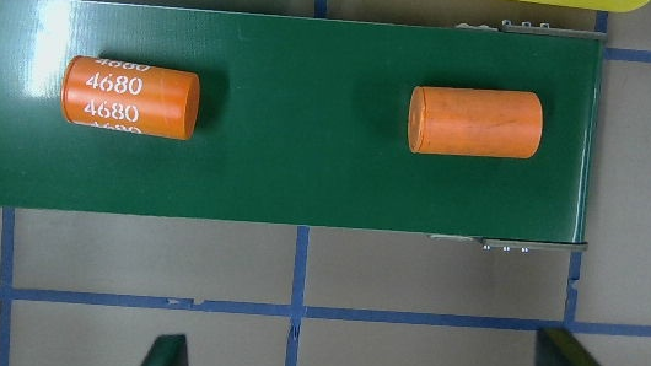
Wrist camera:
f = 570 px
To line up with the orange cylinder at pixel (118, 95), the gripper must shift left.
Along the gripper's pointing direction, the orange cylinder at pixel (118, 95) lies ahead of the fingertips by 9 inches.
